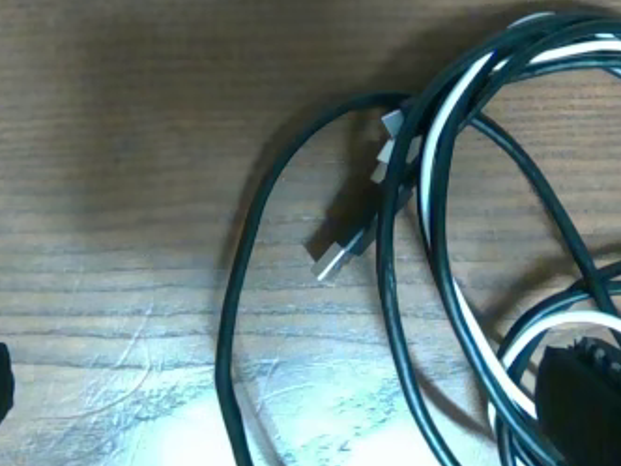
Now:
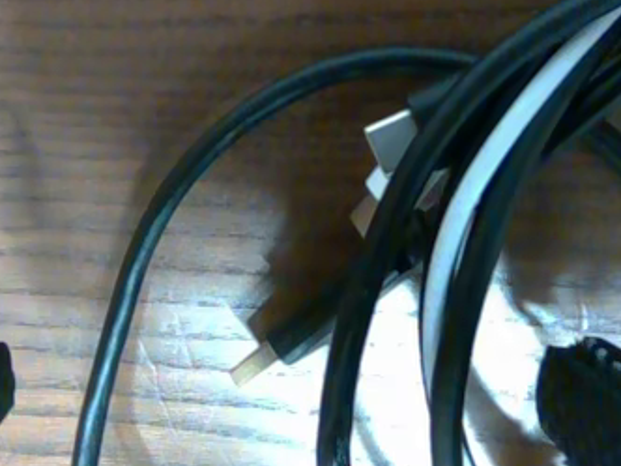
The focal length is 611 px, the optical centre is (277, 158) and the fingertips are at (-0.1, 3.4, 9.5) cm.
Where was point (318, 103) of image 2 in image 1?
[346, 120]
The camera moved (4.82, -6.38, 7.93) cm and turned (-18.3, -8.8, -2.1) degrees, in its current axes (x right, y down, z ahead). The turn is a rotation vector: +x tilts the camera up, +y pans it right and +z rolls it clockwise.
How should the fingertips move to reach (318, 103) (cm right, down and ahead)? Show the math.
Match in image 1: (346, 120)
Lens distortion: small
With the camera's turn undone = (346, 120) rotated by (18.3, 8.8, 2.1) degrees = (459, -87)
Disparity in y = -87 − 103 = -190 px
Pixels from centre = -87 − 158 = -245 px
Depth = (focal length × move down − pixels from centre × move ahead) / disparity = (611 × (-6.38) − (-245) × 7.93) / (-190) = (-3898.18 − (-1942.85)) / (-190) = -1955.33 / (-190) = 10.3 cm
Right of the camera = (x − centre x) × depth / focal length = (318 − 277) × 10.3 / 611 = 0.7 cm
Down from the camera = (y − centre y) × depth / focal length = (103 − 158) × 10.3 / 611 = -0.9 cm
From the fingertips = (right, down, depth) − fingertips = (0.7, -0.9, 10.3) − (-0.1, 3.4, 9.5) = (0.8, -4.3, 0.8) cm
If I closed now, would that point be between the fingertips? no
